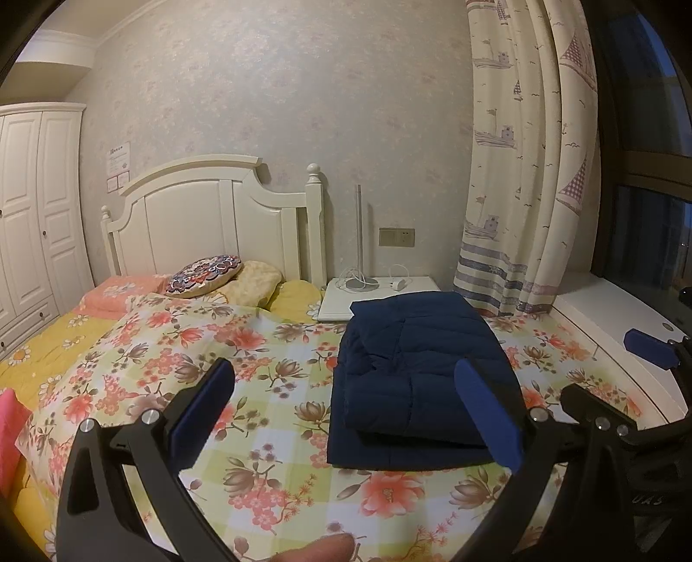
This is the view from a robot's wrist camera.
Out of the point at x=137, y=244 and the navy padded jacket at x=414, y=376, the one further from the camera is the point at x=137, y=244.
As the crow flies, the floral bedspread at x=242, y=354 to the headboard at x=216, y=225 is 95.1 centimeters.
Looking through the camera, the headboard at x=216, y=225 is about 122.4 centimeters away.
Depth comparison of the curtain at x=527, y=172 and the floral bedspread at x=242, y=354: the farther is the curtain.
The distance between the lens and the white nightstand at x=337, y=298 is 111.5 centimeters.
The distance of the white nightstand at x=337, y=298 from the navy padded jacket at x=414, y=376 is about 83.3 centimeters.
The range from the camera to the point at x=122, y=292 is 105.3 centimeters.
